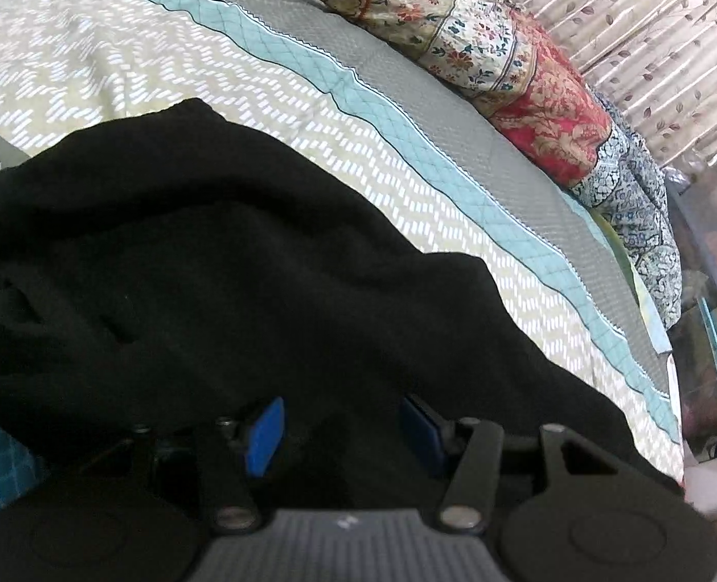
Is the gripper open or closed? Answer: Open
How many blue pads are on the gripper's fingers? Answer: Two blue pads
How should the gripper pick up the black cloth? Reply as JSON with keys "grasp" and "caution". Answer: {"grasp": "pinch a raised fold between the fingers and lift slowly", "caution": "avoid catching the cover underneath"}
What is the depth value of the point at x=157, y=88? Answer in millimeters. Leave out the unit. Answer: 225
